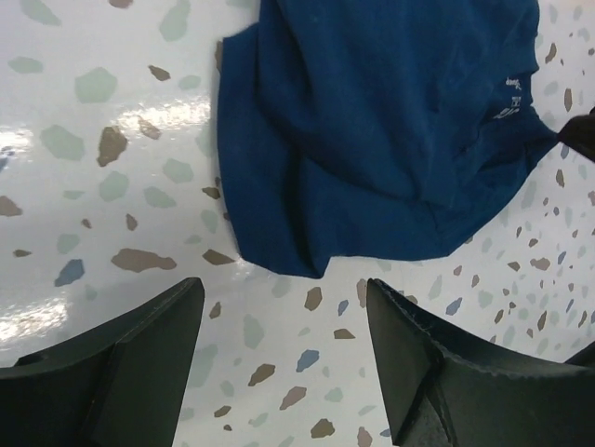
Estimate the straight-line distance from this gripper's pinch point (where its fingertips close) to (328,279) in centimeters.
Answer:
9.6

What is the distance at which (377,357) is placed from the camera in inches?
5.04

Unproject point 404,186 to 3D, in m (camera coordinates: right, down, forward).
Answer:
(0.063, -0.025, 0.226)

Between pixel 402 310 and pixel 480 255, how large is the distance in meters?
0.230

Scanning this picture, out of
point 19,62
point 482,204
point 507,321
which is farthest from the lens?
point 507,321

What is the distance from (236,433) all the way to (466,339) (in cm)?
19.2

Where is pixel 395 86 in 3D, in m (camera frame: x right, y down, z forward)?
(0.048, -0.073, 0.189)

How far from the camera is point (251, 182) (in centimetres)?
20.0

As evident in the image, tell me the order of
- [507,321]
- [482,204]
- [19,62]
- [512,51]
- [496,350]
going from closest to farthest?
[496,350] < [19,62] < [512,51] < [482,204] < [507,321]

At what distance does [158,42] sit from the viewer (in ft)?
0.587

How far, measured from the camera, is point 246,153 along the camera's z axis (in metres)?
0.198

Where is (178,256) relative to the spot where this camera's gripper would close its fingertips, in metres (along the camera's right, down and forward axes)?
(-0.060, -0.008, 0.049)

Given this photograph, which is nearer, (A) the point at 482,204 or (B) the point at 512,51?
(B) the point at 512,51

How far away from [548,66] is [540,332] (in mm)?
248

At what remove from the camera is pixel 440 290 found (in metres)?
0.287

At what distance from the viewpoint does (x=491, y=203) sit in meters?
0.274

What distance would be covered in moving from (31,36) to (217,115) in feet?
0.279

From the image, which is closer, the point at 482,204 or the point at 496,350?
the point at 496,350

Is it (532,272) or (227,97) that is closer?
(227,97)

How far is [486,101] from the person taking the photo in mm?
227

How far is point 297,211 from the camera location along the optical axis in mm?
206

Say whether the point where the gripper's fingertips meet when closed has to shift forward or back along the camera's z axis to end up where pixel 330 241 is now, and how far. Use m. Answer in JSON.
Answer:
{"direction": "forward", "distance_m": 0.061}

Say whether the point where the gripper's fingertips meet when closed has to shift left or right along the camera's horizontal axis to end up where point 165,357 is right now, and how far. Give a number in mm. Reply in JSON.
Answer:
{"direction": "left", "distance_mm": 33}

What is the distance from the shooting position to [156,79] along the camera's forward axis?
0.181m

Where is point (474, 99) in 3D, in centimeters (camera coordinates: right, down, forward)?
(10.6, -7.8, 22.2)

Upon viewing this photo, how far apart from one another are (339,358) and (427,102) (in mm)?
176

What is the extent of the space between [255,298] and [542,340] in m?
0.310
